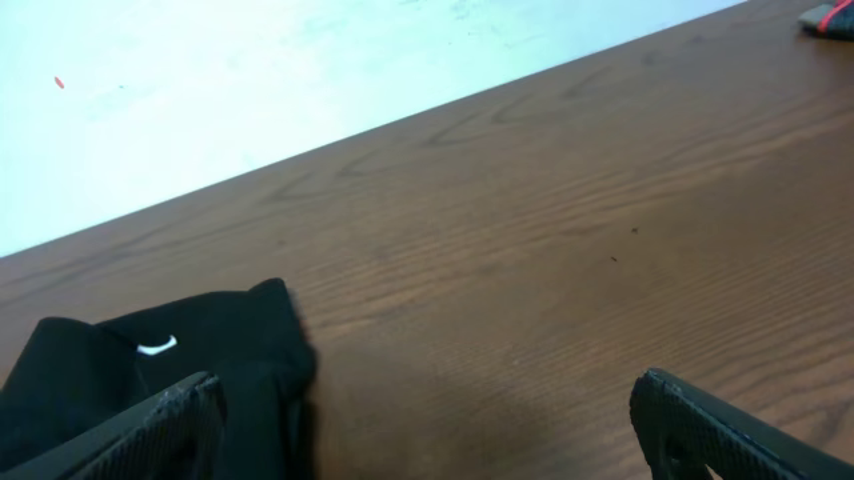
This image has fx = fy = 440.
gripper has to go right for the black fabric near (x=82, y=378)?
Nope.
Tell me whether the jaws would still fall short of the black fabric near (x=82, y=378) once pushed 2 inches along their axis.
Yep.
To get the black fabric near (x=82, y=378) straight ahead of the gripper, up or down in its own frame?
Down.
